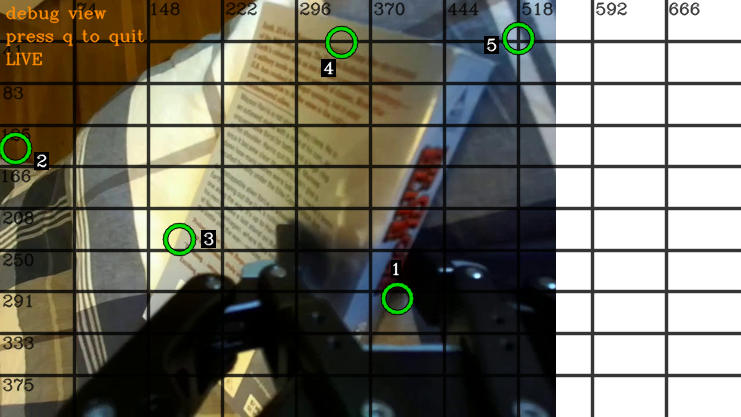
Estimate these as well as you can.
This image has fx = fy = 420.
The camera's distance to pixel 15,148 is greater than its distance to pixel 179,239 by 194.5 cm.
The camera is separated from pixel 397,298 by 16.2 cm.
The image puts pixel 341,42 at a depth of 16.0 cm.
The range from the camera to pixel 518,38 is 14.0 cm.
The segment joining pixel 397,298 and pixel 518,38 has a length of 9.8 cm.
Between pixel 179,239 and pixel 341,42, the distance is 13.0 cm.
